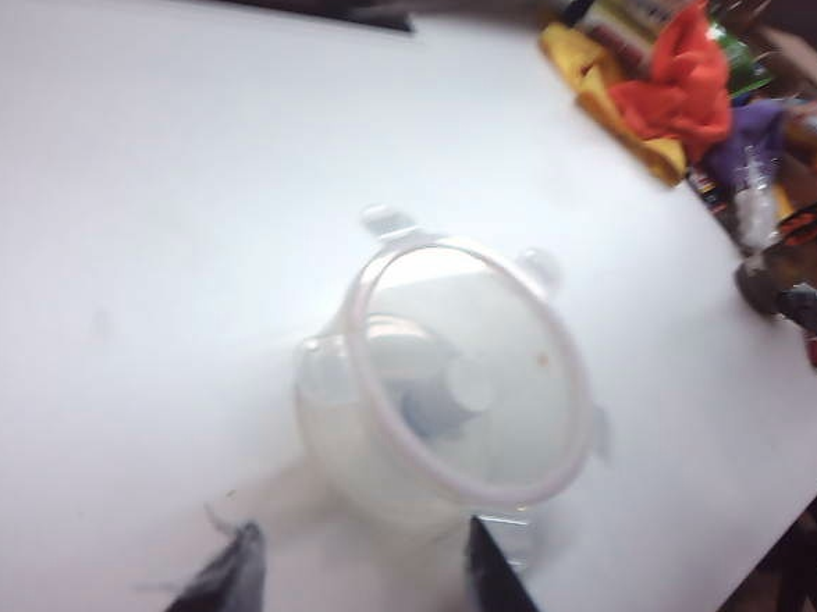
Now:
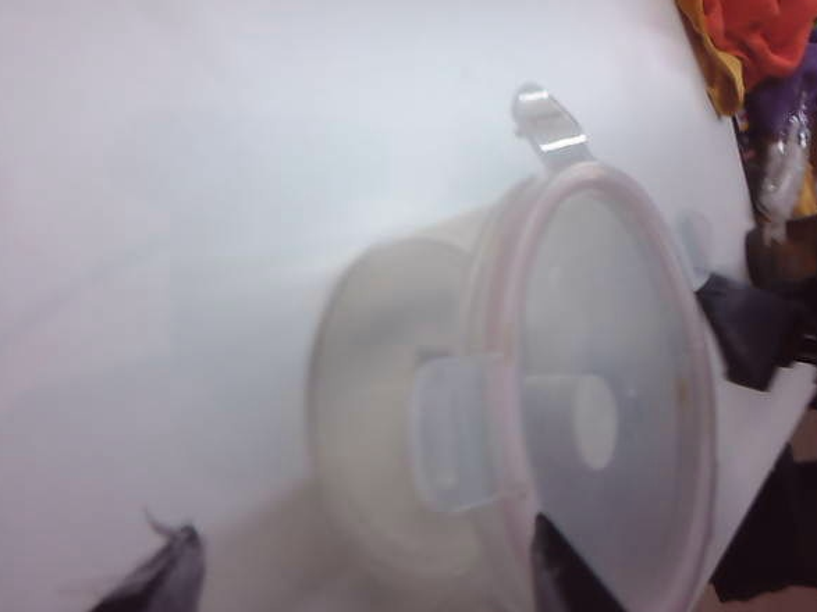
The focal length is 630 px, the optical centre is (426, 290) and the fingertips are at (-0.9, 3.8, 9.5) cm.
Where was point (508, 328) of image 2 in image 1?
[355, 324]
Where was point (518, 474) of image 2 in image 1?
[368, 387]
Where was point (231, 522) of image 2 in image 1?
[249, 486]
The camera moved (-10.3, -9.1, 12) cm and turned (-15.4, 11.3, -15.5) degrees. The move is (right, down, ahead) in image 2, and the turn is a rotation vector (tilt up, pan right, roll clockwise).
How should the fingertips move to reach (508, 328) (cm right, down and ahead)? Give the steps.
Match in image 1: (355, 324)
Lens distortion: small
Without the rotation = (355, 324) rotated by (15.4, -11.3, 15.5) degrees = (239, 112)
Shift in x = 239 − 508 = -269 px
Pixels from centre = 239 − 426 = -187 px
Depth = (focal length × move right − pixels from centre × move ahead) ÷ shift = (630 × (-10.3) − (-187) × 12) ÷ (-269) = (-6489 − (-2244)) ÷ (-269) = -4245 ÷ (-269) = 15.8 cm
Right of the camera = (x − centre x) × depth ÷ focal length = (508 − 426) × 15.8 ÷ 630 = 2.1 cm
Down from the camera = (y − centre y) × depth ÷ focal length = (328 − 290) × 15.8 ÷ 630 = 1.0 cm
From the fingertips = (right, down, depth) − fingertips = (2.1, 1.0, 15.8) − (-0.9, 3.8, 9.5) = (3.0, -2.8, 6.3) cm
Would the fingertips close on that exact spot? no
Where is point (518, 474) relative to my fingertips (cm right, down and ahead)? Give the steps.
Match in image 1: (368, 387)
Lens distortion: small
Without the rotation = (368, 387) rotated by (15.4, -11.3, 15.5) degrees = (238, 181)
Shift in y = 181 − 474 = -293 px
Pixels from centre = 181 − 290 = -109 px
Depth = (focal length × move down − pixels from centre × move ahead) ÷ shift = (630 × (-9.1) − (-109) × 12) ÷ (-293) = (-5733 − (-1308)) ÷ (-293) = -4425 ÷ (-293) = 15.1 cm
Right of the camera = (x − centre x) × depth ÷ focal length = (518 − 426) × 15.1 ÷ 630 = 2.2 cm
Down from the camera = (y − centre y) × depth ÷ focal length = (474 − 290) × 15.1 ÷ 630 = 4.4 cm
From the fingertips = (right, down, depth) − fingertips = (2.2, 4.4, 15.1) − (-0.9, 3.8, 9.5) = (3.1, 0.6, 5.6) cm
Would the fingertips close on that exact spot? no
